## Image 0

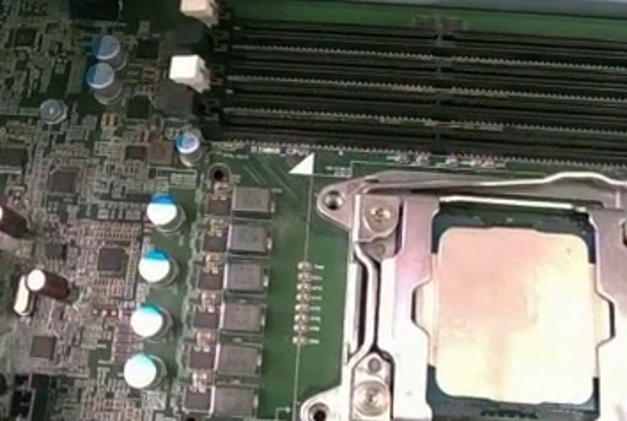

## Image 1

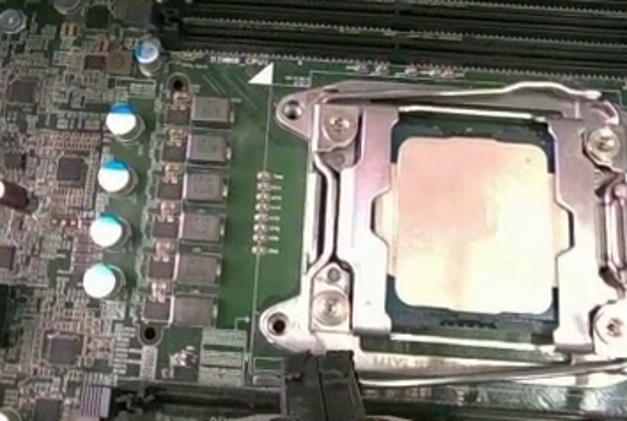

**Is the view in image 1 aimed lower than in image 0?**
yes

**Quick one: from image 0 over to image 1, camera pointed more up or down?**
down

